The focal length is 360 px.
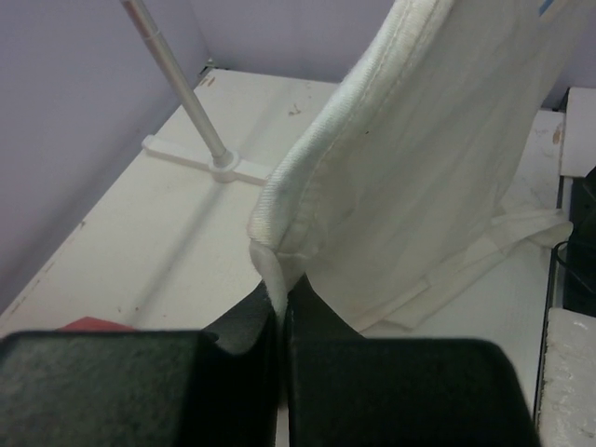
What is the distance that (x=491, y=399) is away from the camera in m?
0.031

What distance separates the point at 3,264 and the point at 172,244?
0.879 ft

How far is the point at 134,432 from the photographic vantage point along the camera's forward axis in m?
0.029

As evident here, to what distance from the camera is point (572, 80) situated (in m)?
0.583

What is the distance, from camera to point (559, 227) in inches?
17.35

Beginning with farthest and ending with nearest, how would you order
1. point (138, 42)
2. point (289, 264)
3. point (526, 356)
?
point (138, 42), point (526, 356), point (289, 264)

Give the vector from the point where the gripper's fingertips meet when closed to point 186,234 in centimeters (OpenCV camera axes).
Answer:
(-17.6, -1.2, 42.2)

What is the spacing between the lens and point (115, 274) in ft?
1.806

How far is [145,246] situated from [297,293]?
526 millimetres

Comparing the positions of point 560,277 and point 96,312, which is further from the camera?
point 96,312

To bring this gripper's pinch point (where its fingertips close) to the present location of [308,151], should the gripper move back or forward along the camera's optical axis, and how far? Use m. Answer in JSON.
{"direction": "back", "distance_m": 0.054}

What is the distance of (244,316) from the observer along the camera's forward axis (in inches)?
3.57

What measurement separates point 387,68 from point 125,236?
1.934ft

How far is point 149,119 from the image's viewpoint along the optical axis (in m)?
0.747

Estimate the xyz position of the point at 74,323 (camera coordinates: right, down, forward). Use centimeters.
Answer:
(-31.7, 13.4, 49.5)

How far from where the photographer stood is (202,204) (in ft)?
1.965

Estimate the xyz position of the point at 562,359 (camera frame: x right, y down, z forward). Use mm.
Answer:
(275, 142, 382)

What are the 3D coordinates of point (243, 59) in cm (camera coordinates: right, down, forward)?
(-13.9, -38.6, 83.3)

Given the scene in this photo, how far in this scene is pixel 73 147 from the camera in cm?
61.6

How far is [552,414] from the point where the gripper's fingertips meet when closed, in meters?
0.368

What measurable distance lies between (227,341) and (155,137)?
701mm

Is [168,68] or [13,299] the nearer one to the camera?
[168,68]

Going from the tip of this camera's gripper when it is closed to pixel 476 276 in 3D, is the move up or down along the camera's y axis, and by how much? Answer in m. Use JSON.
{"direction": "down", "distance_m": 0.038}

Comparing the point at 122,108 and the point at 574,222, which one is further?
the point at 122,108

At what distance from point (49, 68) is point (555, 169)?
774 mm

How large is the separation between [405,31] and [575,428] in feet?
1.397

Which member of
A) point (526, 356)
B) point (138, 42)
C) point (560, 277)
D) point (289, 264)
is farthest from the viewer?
point (138, 42)
